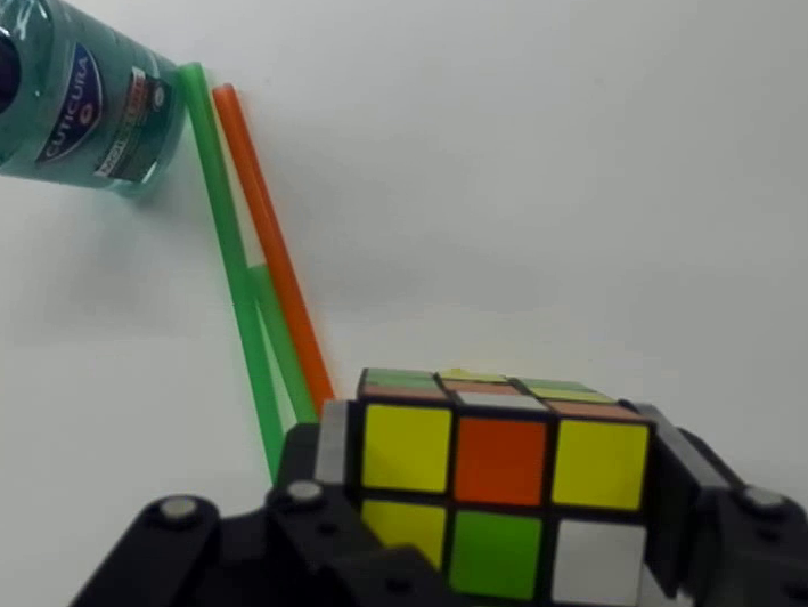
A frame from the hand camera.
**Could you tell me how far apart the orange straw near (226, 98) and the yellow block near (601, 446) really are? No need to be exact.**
8 inches

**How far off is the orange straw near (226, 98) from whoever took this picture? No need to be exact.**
11 inches

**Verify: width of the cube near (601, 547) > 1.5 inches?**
no

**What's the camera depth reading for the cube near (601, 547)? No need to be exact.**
6 inches

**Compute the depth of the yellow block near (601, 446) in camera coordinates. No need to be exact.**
6 inches

